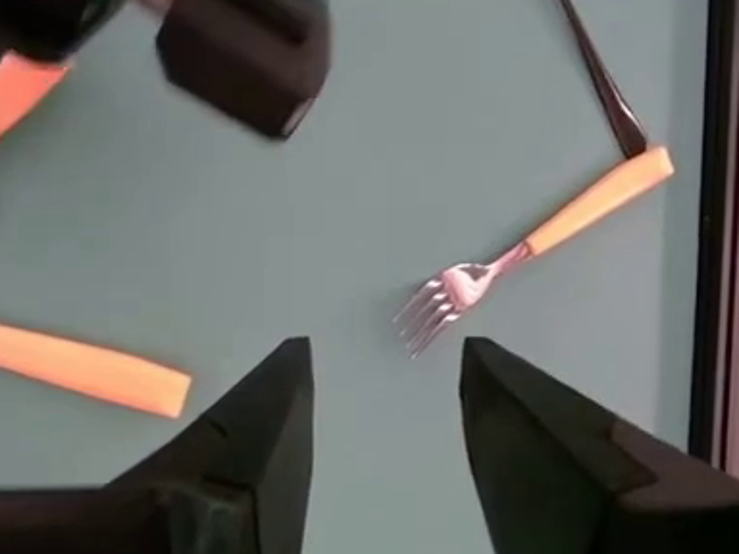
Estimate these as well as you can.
Give the depth of point column 170, row 316 relative to the camera. Use inches.
10.2
Let me know whether point column 528, row 210 is farther from the camera than 30 inches.
Nope
distance point column 233, row 35 and point column 510, row 466
Use inches.
3.6
